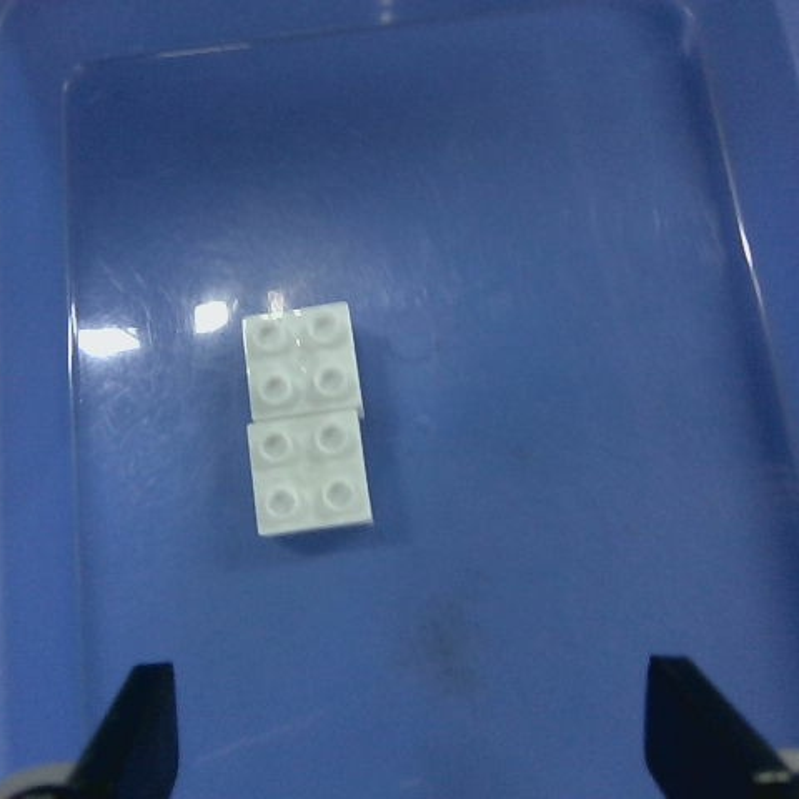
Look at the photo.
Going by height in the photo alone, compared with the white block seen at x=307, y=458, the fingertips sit lower.
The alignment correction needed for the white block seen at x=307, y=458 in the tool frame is 1.0 in to the left and 1.5 in up.
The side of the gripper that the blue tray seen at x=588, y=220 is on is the right.
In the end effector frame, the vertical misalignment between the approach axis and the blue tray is 4.2 in up.
